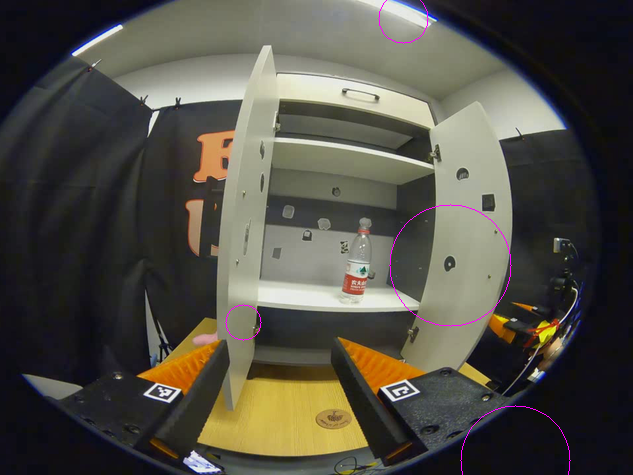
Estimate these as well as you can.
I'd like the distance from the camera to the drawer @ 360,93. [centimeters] around 48.2 centimeters
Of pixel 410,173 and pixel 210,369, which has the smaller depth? pixel 210,369
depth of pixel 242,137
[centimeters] around 21.9 centimeters
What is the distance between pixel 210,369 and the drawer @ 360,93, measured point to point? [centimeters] around 72.1 centimeters
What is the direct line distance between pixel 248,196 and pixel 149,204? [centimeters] around 86.4 centimeters
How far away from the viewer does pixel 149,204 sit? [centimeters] around 77.0 centimeters
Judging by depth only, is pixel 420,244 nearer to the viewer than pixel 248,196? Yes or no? no
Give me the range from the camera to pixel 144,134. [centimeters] around 70.7 centimeters
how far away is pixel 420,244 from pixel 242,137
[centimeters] around 60.4 centimeters
